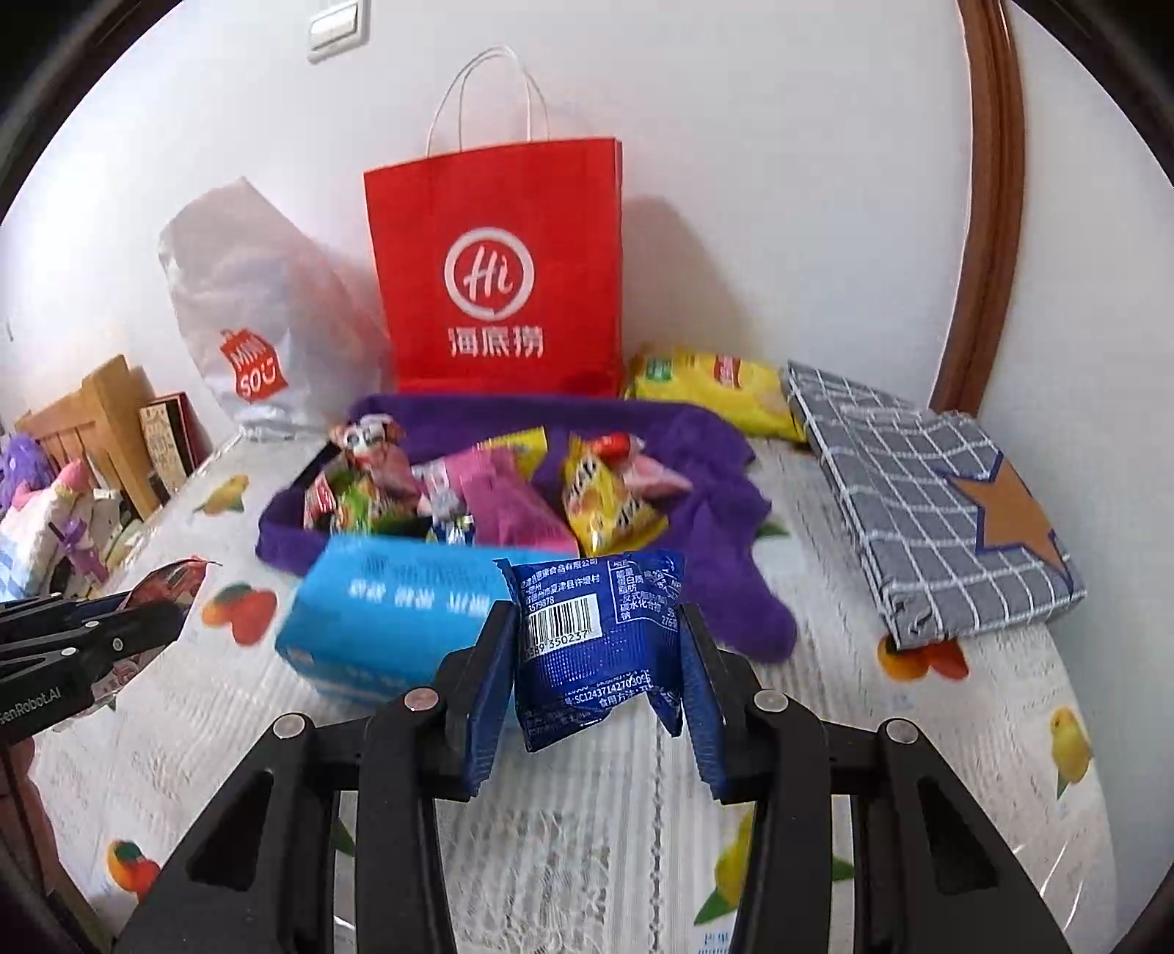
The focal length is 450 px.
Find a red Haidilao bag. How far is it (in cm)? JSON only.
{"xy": [499, 243], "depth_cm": 33.2}
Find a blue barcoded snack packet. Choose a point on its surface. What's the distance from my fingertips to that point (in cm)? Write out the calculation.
Where the fingertips would meet: at (599, 624), depth: about 12.9 cm
Blue barcoded snack packet: at (596, 630), depth: about 10.4 cm
Forward = object depth - fingertip depth = 10.4 - 12.9 = -2.5 cm
Right of the fingertips: about -0.1 cm
Down from the fingertips: about -0.6 cm
Total distance = sqrt(forward^2 + right^2 + down^2) = sqrt((-2.5)^2 + (-0.1)^2 + (-0.6)^2) = 2.6 cm
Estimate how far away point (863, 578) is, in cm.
28.7
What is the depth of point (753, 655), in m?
0.242
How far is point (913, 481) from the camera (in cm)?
34.6
